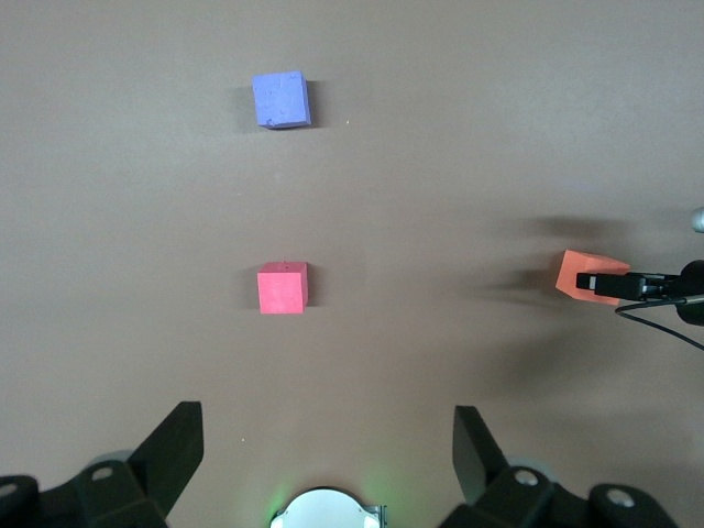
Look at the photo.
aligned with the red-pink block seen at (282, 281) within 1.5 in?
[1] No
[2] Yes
1
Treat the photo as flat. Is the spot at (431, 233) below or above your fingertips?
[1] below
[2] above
2
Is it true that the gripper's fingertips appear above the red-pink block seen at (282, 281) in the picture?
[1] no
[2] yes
1
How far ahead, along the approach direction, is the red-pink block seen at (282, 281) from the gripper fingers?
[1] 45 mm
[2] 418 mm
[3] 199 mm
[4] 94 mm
2
